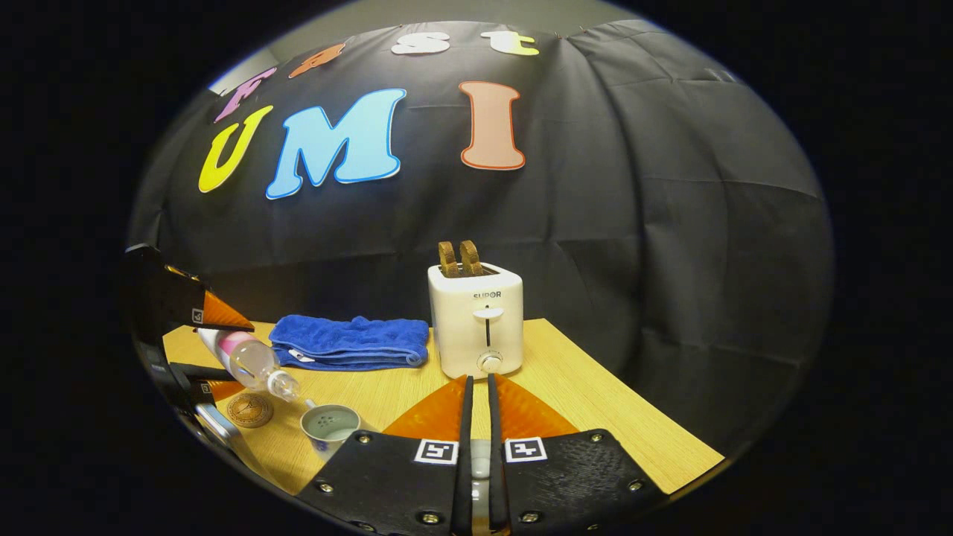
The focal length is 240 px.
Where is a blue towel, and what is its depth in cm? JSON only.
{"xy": [316, 343], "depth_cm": 36.4}
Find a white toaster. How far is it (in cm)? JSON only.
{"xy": [478, 300], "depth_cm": 29.6}
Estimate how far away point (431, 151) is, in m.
0.469
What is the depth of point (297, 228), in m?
0.424
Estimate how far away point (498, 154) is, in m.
0.511
